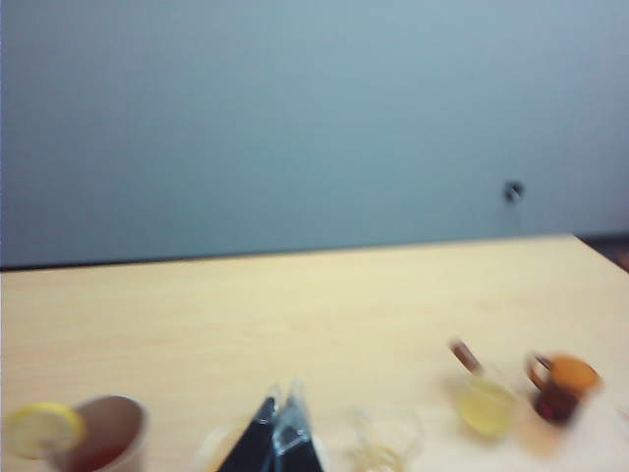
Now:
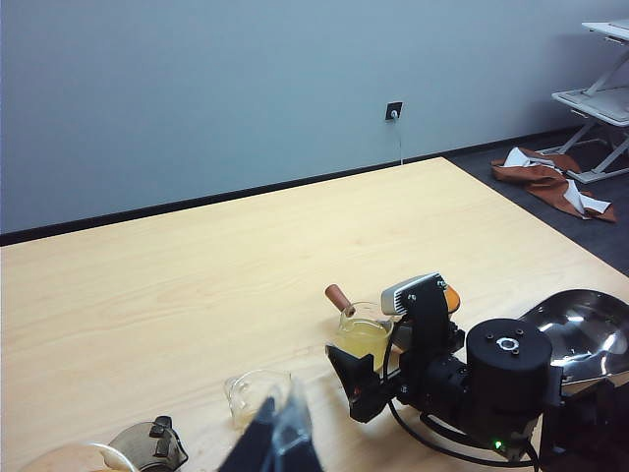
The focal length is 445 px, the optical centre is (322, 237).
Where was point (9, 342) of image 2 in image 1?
[170, 340]
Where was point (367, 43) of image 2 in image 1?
[492, 123]
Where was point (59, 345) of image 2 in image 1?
[210, 350]
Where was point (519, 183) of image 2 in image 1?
out of view
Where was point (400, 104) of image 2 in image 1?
[520, 184]
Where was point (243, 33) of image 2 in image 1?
[375, 107]
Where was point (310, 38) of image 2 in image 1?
[437, 115]
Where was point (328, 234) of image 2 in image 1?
[454, 293]
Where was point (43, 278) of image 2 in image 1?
[201, 292]
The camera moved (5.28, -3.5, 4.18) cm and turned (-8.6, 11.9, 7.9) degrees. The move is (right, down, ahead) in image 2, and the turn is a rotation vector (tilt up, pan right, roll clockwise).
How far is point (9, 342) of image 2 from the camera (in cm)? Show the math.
In image 1: (170, 340)
Lens distortion: small
With the camera's turn undone = (170, 340) rotated by (8.6, -11.9, -7.9) degrees = (76, 306)
Disparity in x = 76 − 9 = 67 px
Pixels from centre = 76 − 322 = -246 px
Depth = (focal length × move right − pixels from centre × move ahead) / disparity = (445 × 5.28 − (-246) × 4.18) / 67 = (2349.6 − (-1028.28)) / 67 = 3377.88 / 67 = 50.4 cm
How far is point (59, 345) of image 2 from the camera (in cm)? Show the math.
In image 1: (210, 350)
Lens distortion: small
With the camera's turn undone = (210, 350) rotated by (8.6, -11.9, -7.9) degrees = (123, 308)
Disparity in x = 123 − 59 = 64 px
Pixels from centre = 123 − 322 = -199 px
Depth = (focal length × move right − pixels from centre × move ahead) / disparity = (445 × 5.28 − (-199) × 4.18) / 64 = (2349.6 − (-831.82)) / 64 = 3181.42 / 64 = 49.7 cm
